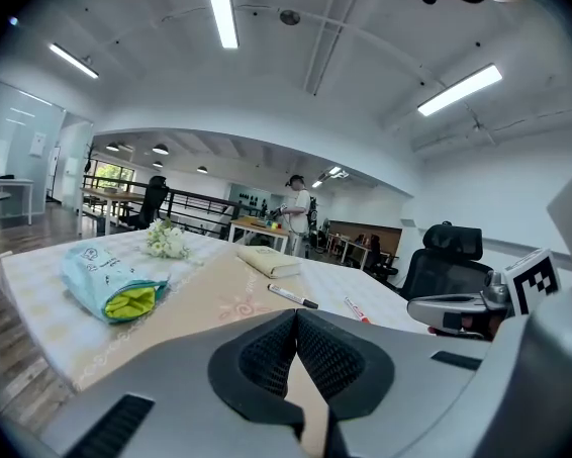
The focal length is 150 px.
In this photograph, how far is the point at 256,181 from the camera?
5.069 meters

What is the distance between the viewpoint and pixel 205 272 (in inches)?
16.10

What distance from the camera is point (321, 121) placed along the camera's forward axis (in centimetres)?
268.1

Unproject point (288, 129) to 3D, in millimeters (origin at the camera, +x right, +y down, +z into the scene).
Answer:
(34, -1912, 2667)

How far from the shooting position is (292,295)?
1.249 feet

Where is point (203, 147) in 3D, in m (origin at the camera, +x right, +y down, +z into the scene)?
(-2.744, -2.736, 4.455)

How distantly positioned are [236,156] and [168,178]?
2.603 m

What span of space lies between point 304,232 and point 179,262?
2117mm

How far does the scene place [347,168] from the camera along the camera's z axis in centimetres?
291.8

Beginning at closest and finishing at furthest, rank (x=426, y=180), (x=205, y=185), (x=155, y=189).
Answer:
(x=155, y=189) < (x=426, y=180) < (x=205, y=185)

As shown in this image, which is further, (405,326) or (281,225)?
(281,225)

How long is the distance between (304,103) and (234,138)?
1560 mm

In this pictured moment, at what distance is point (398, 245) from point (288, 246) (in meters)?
2.889

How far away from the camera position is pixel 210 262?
489mm

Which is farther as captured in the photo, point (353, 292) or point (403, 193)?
point (403, 193)

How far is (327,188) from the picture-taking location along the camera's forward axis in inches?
225.34

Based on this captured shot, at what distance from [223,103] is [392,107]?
11.020 ft

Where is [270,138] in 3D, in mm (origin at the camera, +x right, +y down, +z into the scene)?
(-306, -1726, 2667)

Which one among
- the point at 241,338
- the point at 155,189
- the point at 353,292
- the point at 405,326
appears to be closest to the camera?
the point at 241,338

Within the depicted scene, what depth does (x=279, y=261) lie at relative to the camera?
1.788ft

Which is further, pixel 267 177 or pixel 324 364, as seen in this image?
pixel 267 177

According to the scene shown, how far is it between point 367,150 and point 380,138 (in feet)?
1.695

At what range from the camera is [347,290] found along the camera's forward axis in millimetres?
521
